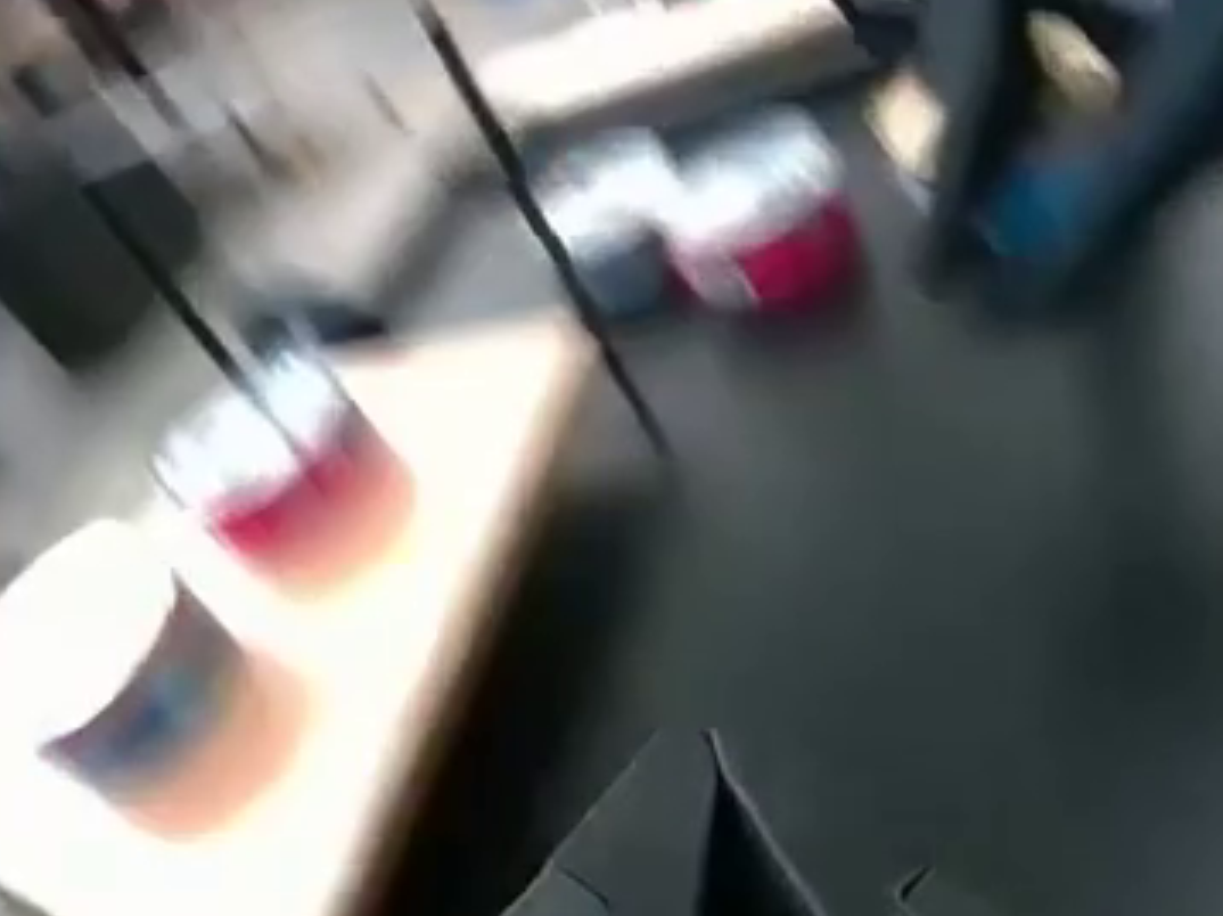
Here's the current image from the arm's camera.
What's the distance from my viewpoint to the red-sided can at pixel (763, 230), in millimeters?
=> About 489 millimeters.
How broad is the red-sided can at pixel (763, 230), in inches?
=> About 3.2 inches.
